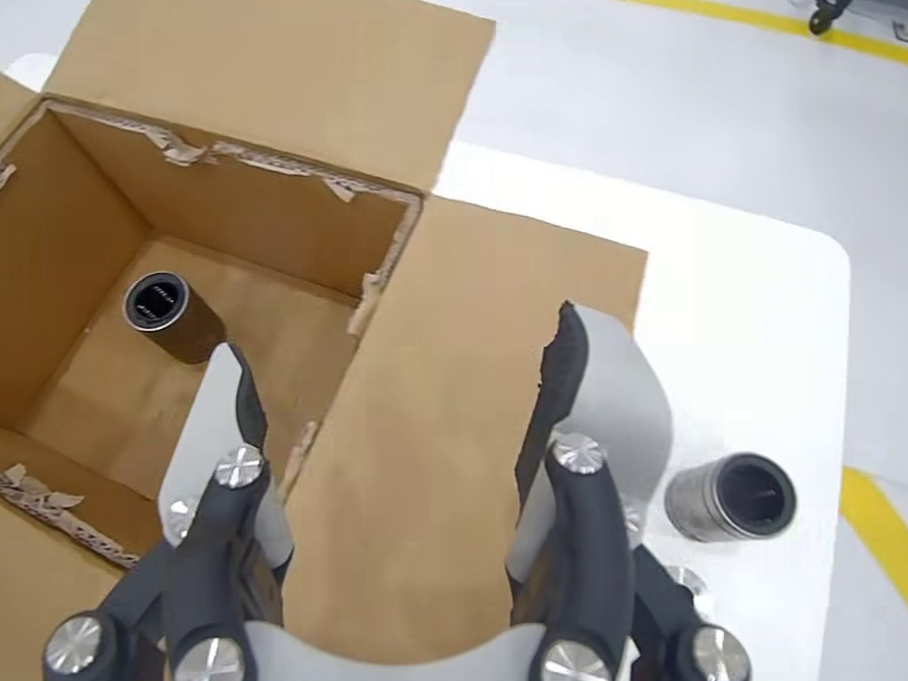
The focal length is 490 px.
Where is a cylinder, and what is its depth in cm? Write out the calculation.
Location: (162, 304)
Endpoints: (154, 341), (195, 292)
Size in pixels = √((195 - 154)² + (341 - 292)²) = 64 px
Physical size ≈ 4.6 cm
Depth = focal length × physical size / size in pixels = 490 × 4.6 / 64 = 35.2 cm
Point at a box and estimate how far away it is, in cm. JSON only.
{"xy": [252, 132], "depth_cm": 29.4}
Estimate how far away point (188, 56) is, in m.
0.31
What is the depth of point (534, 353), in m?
0.22
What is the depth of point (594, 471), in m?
0.08
